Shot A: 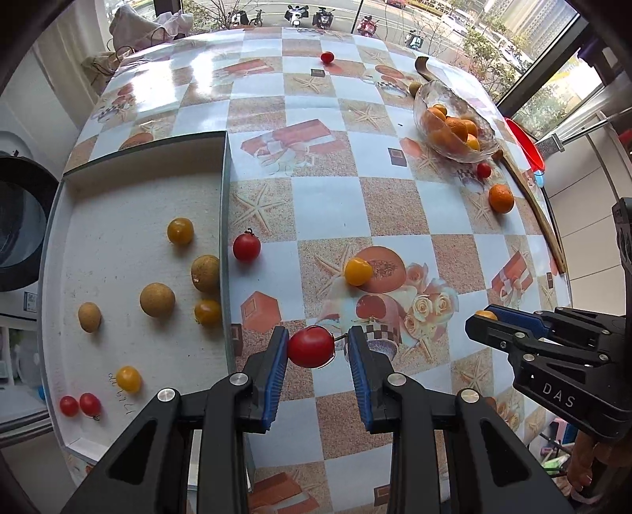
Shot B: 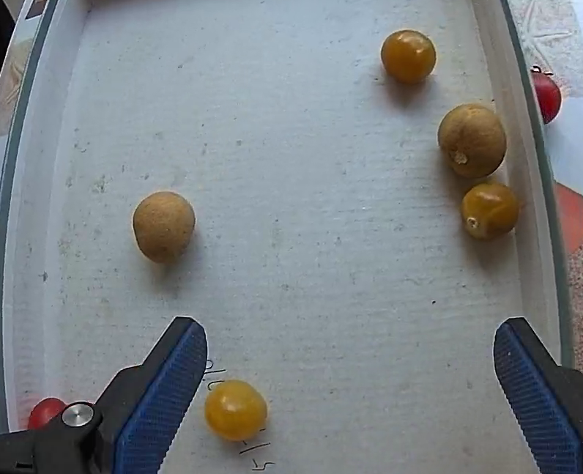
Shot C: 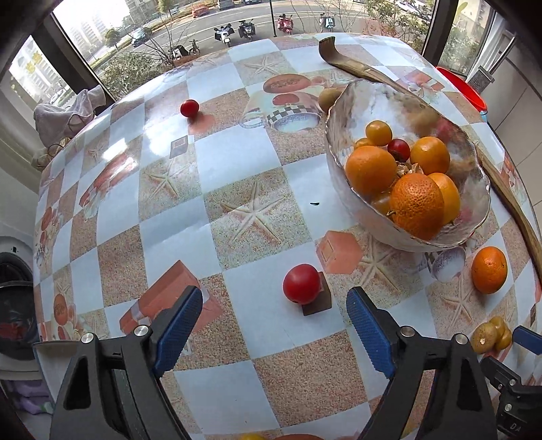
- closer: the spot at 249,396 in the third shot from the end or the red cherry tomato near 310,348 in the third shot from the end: the spot at 249,396 in the third shot from the end
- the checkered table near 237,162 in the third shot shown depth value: 163 mm
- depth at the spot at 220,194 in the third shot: 156 mm
